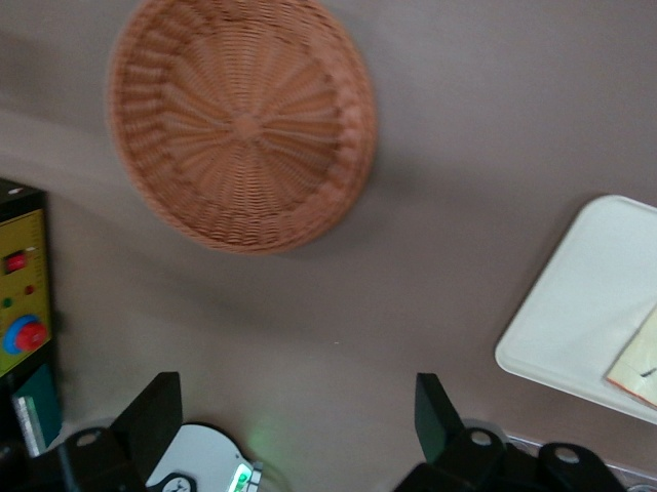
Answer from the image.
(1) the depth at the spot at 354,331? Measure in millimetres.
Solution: 570mm
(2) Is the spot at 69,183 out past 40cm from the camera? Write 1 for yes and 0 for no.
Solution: 1
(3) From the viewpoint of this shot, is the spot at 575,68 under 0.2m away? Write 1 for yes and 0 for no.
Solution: 0
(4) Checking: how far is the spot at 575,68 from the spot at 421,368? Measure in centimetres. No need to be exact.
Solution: 42cm
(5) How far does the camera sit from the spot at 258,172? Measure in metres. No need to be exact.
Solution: 0.48m
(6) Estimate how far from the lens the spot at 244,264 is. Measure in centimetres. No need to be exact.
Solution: 55cm
